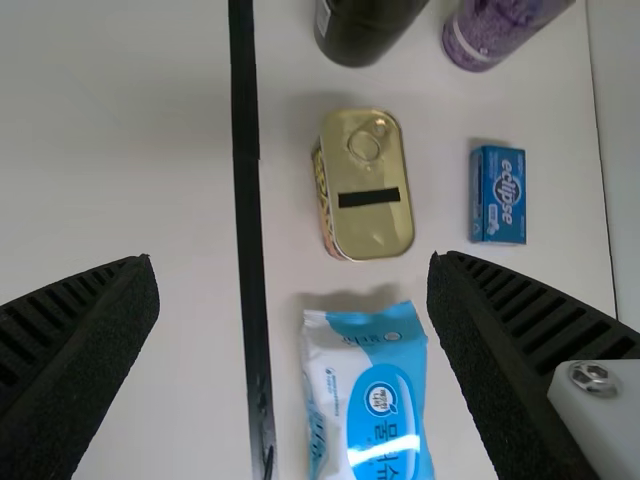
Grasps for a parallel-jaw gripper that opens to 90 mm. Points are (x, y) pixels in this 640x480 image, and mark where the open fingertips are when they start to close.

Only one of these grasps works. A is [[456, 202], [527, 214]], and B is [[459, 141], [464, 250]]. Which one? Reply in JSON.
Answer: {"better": "A", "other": "slips"}

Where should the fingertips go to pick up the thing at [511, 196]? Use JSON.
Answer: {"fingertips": [[448, 192], [534, 207]]}

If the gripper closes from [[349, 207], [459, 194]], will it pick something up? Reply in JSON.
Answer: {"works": false, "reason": "finger_hits_object"}

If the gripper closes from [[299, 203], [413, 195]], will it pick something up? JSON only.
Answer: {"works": true}

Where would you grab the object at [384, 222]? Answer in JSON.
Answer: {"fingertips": [[295, 191], [411, 179]]}

